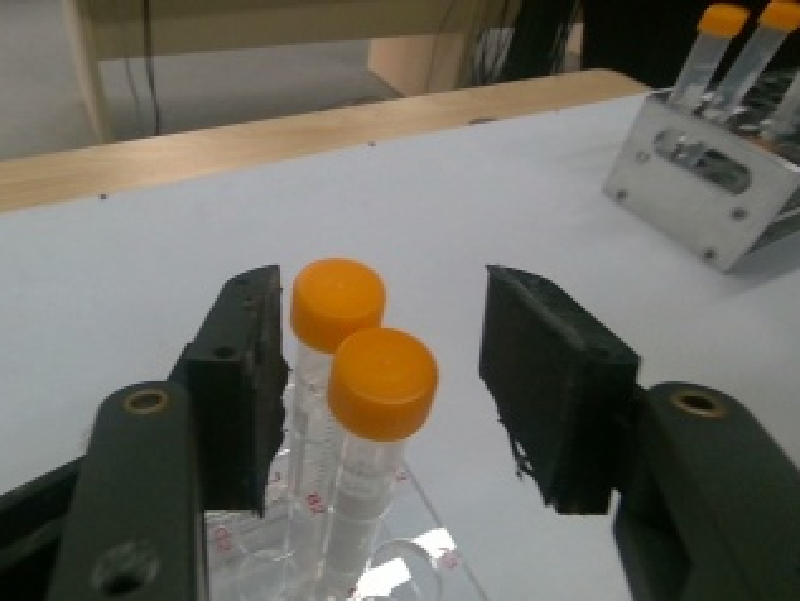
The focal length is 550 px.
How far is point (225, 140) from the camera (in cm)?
45.0
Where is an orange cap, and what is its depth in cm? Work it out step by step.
Location: (382, 382)
Edge pixels: (382, 329), (382, 440)
Size in pixels = 440 - 329 = 111 px
Physical size: about 2.2 cm
Depth = focal length * physical size / size in pixels = 550 * 2.2 / 111 = 10.9 cm
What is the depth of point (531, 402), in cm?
8.9
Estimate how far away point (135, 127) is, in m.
1.59
